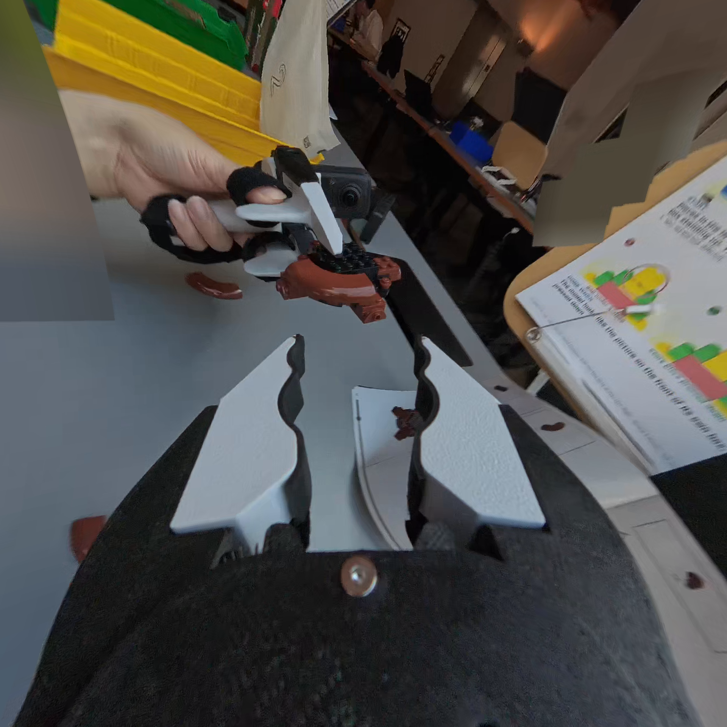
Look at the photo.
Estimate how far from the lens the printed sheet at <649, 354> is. 25.5 cm
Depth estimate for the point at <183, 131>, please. 20.5 cm
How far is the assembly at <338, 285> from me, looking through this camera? 17.2 cm
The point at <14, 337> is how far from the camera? 22.0 cm
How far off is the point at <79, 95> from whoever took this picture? 19.7 cm
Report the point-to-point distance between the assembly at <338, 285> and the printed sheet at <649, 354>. 26.9 cm
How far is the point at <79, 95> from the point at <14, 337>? 17.0 cm
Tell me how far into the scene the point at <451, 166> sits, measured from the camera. 198.5 cm
